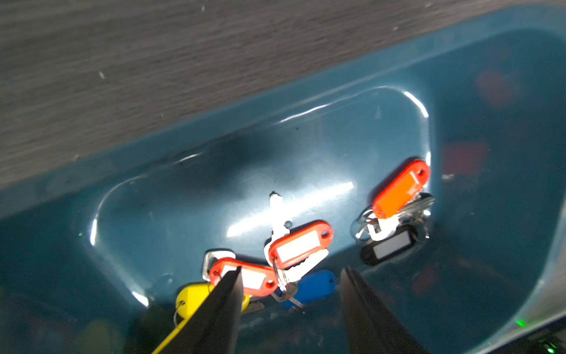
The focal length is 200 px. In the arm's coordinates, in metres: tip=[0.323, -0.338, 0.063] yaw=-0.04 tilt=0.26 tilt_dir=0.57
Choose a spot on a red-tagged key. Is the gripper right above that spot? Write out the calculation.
Red-tagged key: pixel (295, 246)
Going straight down, the gripper lands at: (272, 234)
Gap right in the picture ≈ 0.015 m
Gap up in the picture ≈ -0.008 m
Picture right, in the arm's axes = (cos(yaw), sin(yaw)) = (cos(-0.04), sin(-0.04)) = (0.999, -0.040)
Picture up, in the arm's axes = (-sin(yaw), cos(yaw)) = (0.040, 0.999)
Move = gap right × picture right + gap up × picture up = 0.015 × (0.999, -0.040) + (-0.008) × (0.040, 0.999) = (0.015, -0.009) m
Target = tip + move = (0.323, -0.338) + (0.015, -0.009) = (0.338, -0.347) m
Length of the move = √(0.015² + (-0.009)²) = 0.017 m
Lined up (within 0.02 m)? 0.017 < 0.02, so yes
